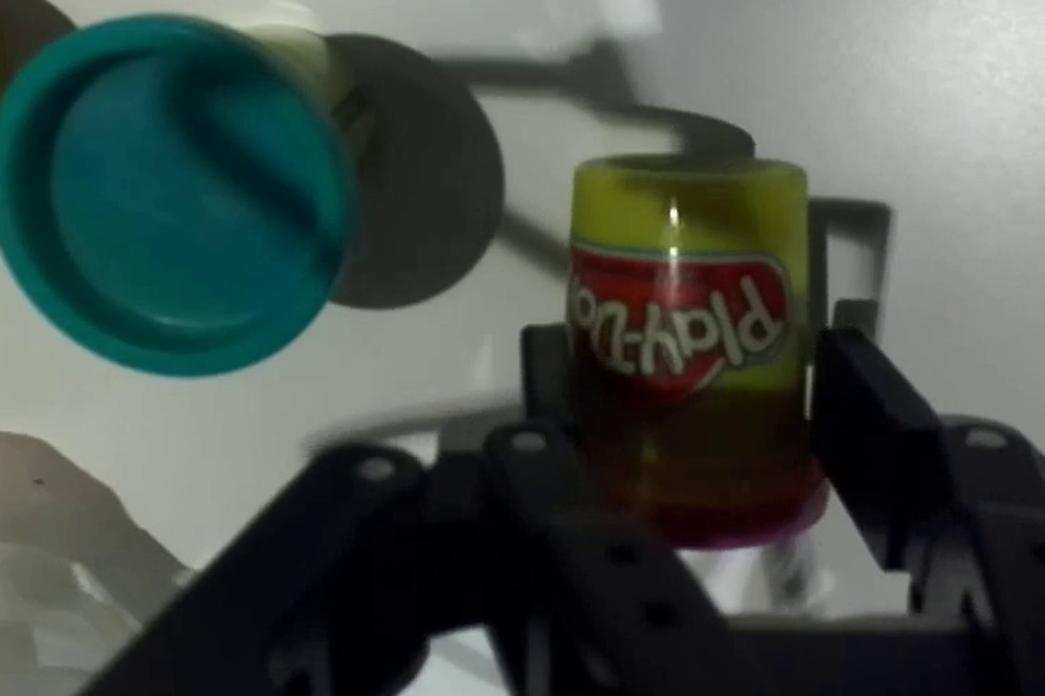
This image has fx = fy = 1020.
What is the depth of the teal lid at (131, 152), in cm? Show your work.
Actual size ≈ 5.1 cm
Opposite edges: (44, 51), (291, 339)
Size in the image = √((291 − 44)² + (339 − 51)²) = 379 px
Depth = focal length × actual size / size in the image = 1020 × 5.1 / 379 = 13.7 cm
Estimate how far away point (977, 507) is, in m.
0.10
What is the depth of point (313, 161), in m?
0.14
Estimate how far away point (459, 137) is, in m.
0.19
